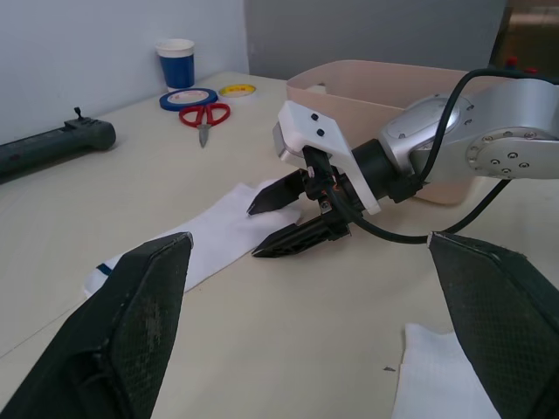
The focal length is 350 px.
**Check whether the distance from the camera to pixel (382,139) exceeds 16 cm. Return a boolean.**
True

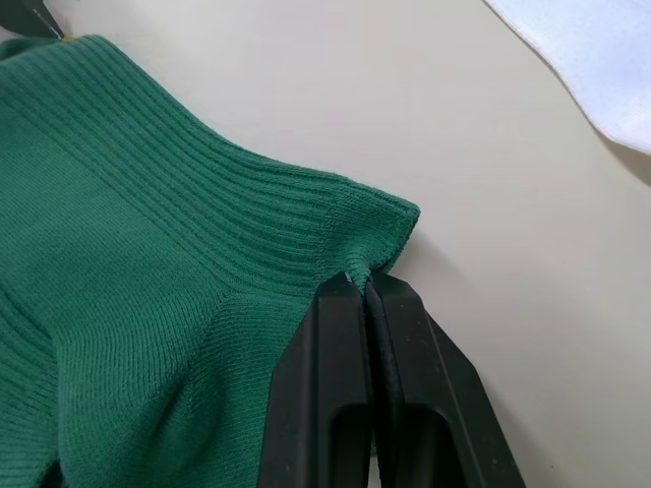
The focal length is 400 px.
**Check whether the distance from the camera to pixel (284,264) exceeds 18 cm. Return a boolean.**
False

